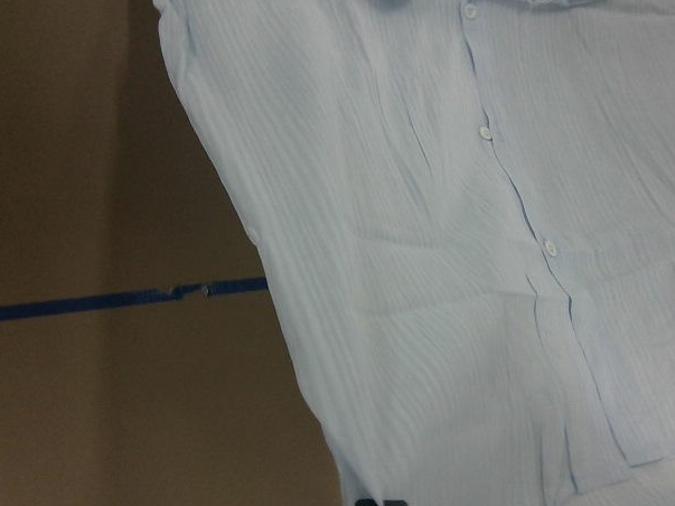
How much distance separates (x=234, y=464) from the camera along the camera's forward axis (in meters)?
0.360

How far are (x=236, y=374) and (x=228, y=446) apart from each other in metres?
0.049

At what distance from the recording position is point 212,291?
1.174ft

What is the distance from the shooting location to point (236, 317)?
361 millimetres

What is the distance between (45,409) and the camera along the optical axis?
0.329 metres

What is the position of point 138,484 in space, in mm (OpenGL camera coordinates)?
(-131, -152, -344)

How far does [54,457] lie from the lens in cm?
33.0

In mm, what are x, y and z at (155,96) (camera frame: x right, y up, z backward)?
(-121, 104, -348)

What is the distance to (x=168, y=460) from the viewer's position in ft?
1.144

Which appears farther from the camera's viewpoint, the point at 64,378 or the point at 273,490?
the point at 273,490

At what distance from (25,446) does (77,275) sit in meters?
0.110

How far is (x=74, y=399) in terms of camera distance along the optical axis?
1.094 feet

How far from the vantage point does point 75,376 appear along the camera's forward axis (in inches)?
13.14

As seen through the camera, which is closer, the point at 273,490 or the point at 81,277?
the point at 81,277

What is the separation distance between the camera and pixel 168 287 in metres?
0.351

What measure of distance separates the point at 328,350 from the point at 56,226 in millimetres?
207

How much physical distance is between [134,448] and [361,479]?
0.679 ft

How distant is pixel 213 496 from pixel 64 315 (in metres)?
0.156

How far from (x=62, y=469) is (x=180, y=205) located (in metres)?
0.184

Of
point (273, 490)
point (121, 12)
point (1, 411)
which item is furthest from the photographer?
point (273, 490)

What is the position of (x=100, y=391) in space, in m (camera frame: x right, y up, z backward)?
(-0.153, -0.089, -0.337)

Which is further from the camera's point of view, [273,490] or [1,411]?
[273,490]

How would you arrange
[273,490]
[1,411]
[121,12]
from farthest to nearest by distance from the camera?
[273,490] > [121,12] > [1,411]
